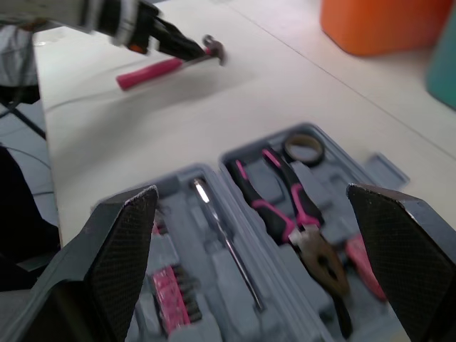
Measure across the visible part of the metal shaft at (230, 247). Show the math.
Physical span ≈ 13.3 cm
Edge pixels: (195, 178), (262, 310)
Span in pixels = sqrt((262 - 195)^2 + (310 - 178)^2) = 148 px
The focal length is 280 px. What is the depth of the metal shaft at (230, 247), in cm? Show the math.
Distance = focal length * physical span / span in pixels = 280 * 13.3 / 148 = 25.2 cm
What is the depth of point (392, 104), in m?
0.348
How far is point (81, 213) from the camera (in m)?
0.283
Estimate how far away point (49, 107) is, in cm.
40.4
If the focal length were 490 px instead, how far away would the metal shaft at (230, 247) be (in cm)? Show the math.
Distance = focal length * physical span / span in pixels = 490 * 13.3 / 148 = 44.0 cm
